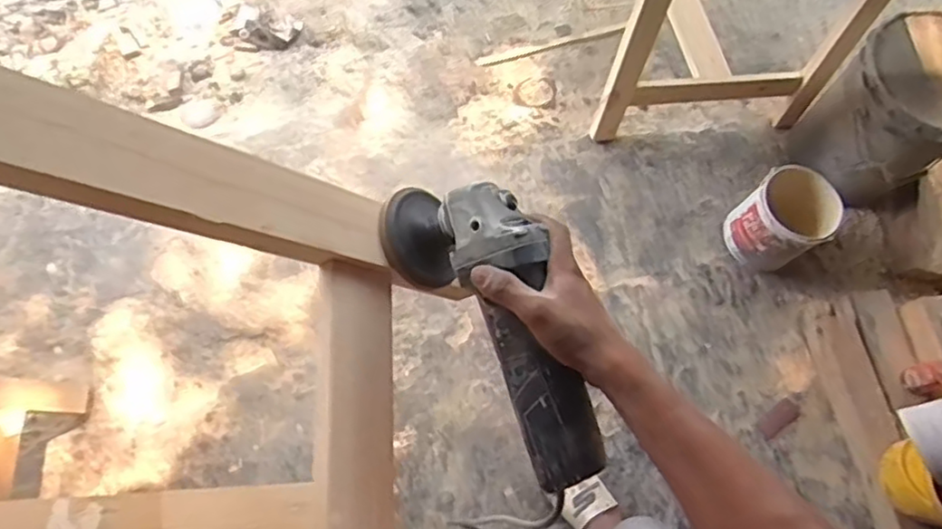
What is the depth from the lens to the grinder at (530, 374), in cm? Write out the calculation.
Opposite edges: (409, 188), (601, 471)
Actual size across the view ~ 27.9 cm
Apparent size = sqrt((601 - 409)**2 + (471 - 188)**2) = 342 px
Focal length ~ 650 px
Depth = focal length * actual size / apparent size = 650 * 27.9 / 342 = 53.0 cm
